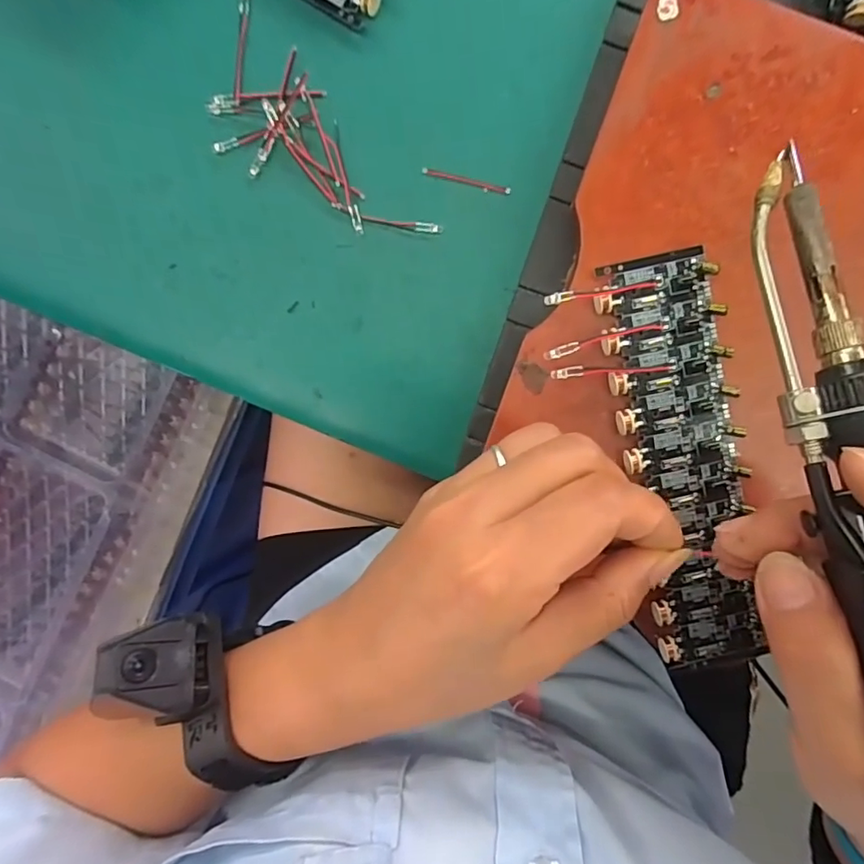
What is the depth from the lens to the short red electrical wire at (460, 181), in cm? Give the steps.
Opposite edges: (422, 171), (511, 192)
True span across the view ≈ 4.0 cm
Apparent span = √((511 - 422)² + (192 - 171)²) = 91 px
Focal length ≈ 550 px
Distance from the camera = focal length · true span / apparent span = 550 · 4.0 / 91 = 24.2 cm
